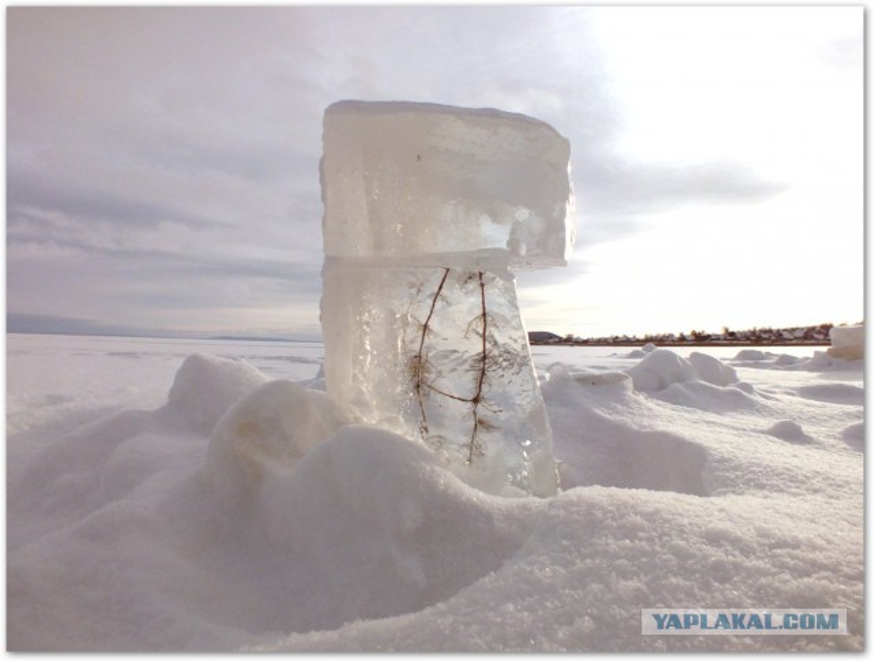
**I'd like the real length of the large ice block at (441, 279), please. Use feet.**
Around 2 ft long.

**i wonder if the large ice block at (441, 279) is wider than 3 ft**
No.

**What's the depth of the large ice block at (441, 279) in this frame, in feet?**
4 ft.

